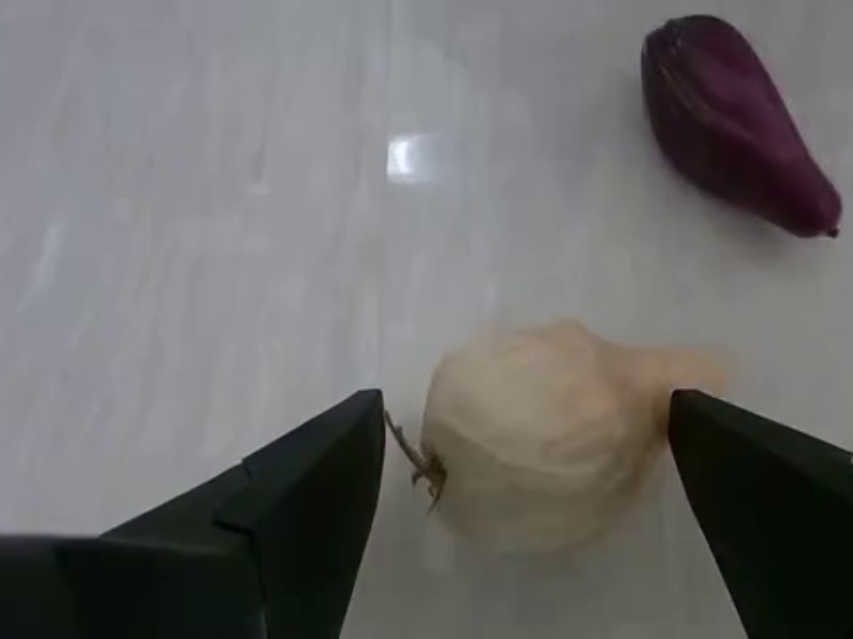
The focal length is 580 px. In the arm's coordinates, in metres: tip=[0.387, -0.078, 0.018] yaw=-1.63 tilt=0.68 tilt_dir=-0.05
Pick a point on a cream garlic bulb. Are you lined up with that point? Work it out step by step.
Cream garlic bulb: at (537, 437)
Spot straight below the gripper: (529, 425)
Offset right in the image ~ 0.000 m
Offset up in the image ~ -0.004 m
Image right, in the arm's axes = (cos(yaw), sin(yaw)) = (cos(-1.63), sin(-1.63)) = (-0.059, -0.998)
Image up, in the arm's axes = (-sin(yaw), cos(yaw)) = (0.998, -0.059)
Move = offset right * image right + offset up * image up = 0.000 * (-0.059, -0.998) + (-0.004) * (0.998, -0.059) = (-0.004, 0.000) m
Target = tip + move = (0.387, -0.078) + (-0.004, 0.000) = (0.383, -0.078) m
Length of the move = sqrt((-0.004)**2 + 0.000**2) = 0.004 m
Lined up (within 0.02 m)? 0.004 < 0.02, so yes
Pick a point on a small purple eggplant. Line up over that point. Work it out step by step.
Small purple eggplant: at (736, 121)
Spot straight below the gripper: (529, 425)
Offset right in the image ~ 0.045 m
Offset up in the image ~ 0.063 m
Image right, in the arm's axes = (cos(yaw), sin(yaw)) = (cos(-1.63), sin(-1.63)) = (-0.059, -0.998)
Image up, in the arm's axes = (-sin(yaw), cos(yaw)) = (0.998, -0.059)
Move = offset right * image right + offset up * image up = 0.045 * (-0.059, -0.998) + 0.063 * (0.998, -0.059) = (0.060, -0.049) m
Target = tip + move = (0.387, -0.078) + (0.060, -0.049) = (0.447, -0.127) m
Length of the move = sqrt(0.060**2 + (-0.049)**2) = 0.077 m
Lined up before the move (within 0.02 m)? 0.077 >= 0.02, so no
